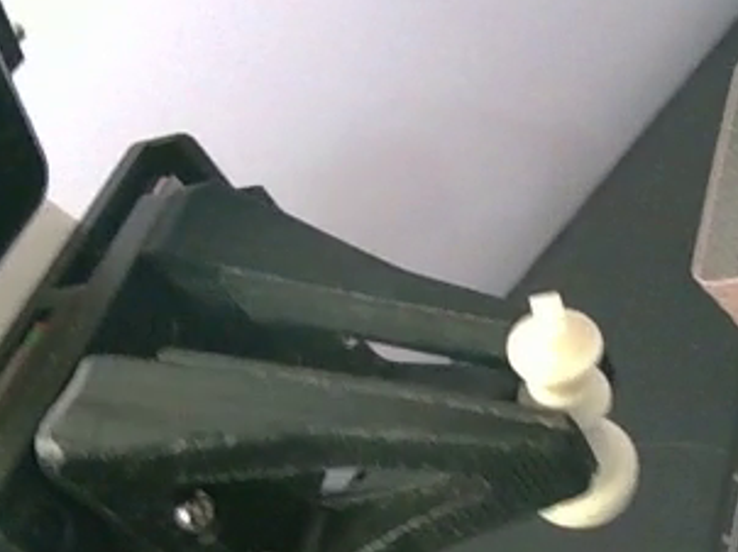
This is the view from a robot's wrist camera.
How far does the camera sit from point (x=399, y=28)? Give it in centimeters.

67.2 centimeters

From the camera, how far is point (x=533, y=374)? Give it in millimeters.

134 millimeters

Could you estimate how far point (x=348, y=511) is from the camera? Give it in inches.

6.9 inches

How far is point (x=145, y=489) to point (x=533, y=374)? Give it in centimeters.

6.4 centimeters

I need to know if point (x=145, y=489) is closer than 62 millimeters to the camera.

no

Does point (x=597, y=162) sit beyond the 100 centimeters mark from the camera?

no

